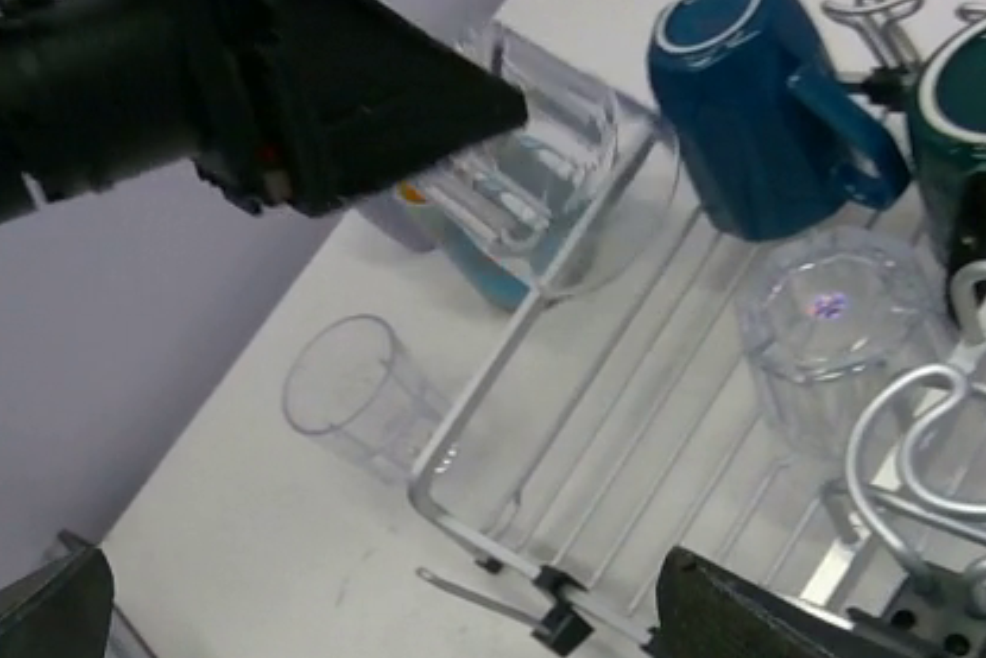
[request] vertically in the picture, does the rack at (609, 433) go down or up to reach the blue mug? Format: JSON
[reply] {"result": "up"}
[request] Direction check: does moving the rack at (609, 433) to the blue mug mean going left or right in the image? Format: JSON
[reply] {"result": "right"}
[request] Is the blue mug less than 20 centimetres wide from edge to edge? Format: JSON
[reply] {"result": true}
